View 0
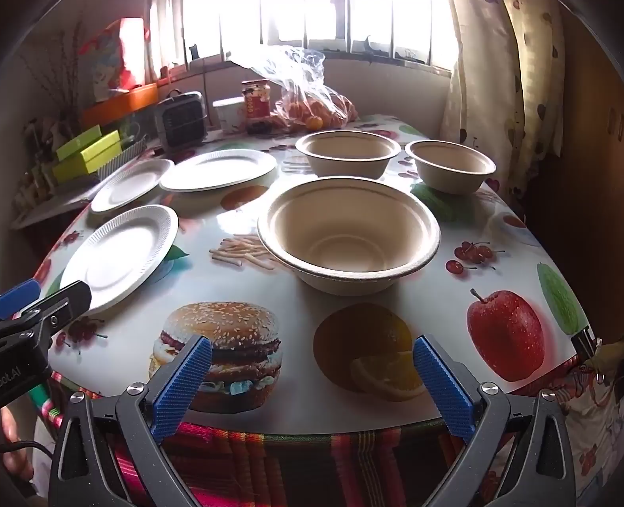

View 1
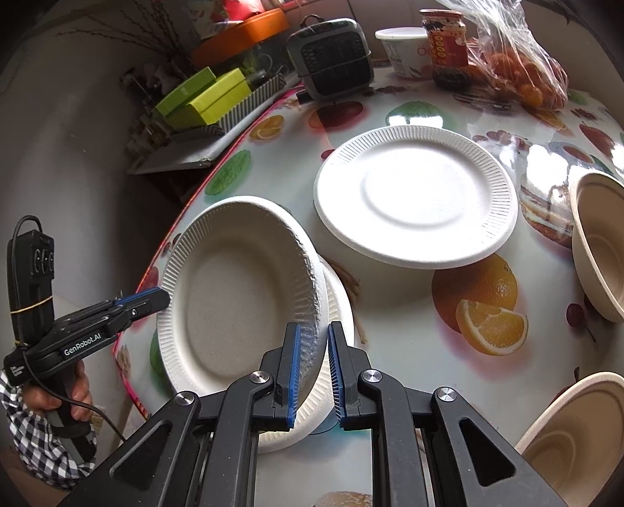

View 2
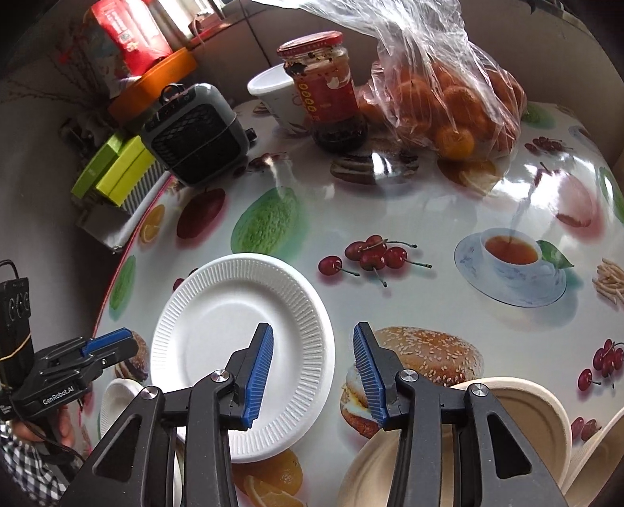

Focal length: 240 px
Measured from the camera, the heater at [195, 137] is 25.4 centimeters away.
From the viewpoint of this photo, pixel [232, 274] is 21.0 centimeters away.
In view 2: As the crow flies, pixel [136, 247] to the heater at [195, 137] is 20.4 centimeters.
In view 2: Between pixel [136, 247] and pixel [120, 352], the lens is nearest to pixel [120, 352].
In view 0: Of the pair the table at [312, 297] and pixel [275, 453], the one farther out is the table at [312, 297].
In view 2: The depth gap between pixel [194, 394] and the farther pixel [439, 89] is 10.8 centimeters.
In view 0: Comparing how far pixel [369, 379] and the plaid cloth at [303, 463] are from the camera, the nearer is the plaid cloth at [303, 463].
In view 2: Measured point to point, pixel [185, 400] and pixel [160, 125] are 29.3 centimeters apart.
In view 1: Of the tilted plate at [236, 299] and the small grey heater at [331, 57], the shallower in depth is the tilted plate.
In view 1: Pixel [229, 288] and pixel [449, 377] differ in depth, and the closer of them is pixel [449, 377].
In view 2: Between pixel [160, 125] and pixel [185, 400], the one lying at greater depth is pixel [160, 125].
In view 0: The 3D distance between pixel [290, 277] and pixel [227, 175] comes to 22.7 centimeters.
